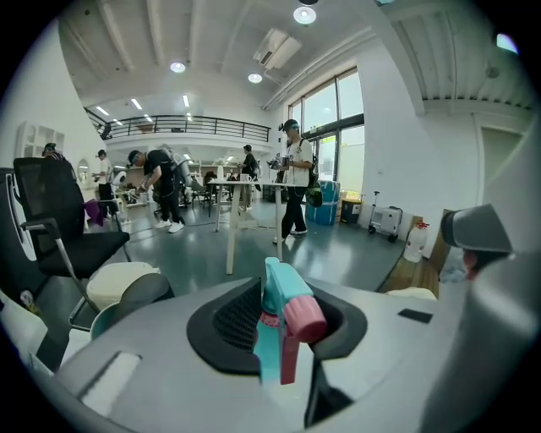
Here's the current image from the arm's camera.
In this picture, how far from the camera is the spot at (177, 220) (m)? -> Depth: 1.672 m.
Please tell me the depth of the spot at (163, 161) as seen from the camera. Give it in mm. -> I'd say 1327 mm.
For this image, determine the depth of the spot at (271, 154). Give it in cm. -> Close to 543.6 cm.
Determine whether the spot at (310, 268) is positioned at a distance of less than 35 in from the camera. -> no
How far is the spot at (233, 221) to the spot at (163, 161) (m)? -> Looks like 1.475 m.
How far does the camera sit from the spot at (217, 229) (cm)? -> The camera is 177.4 cm from the spot at (217, 229).
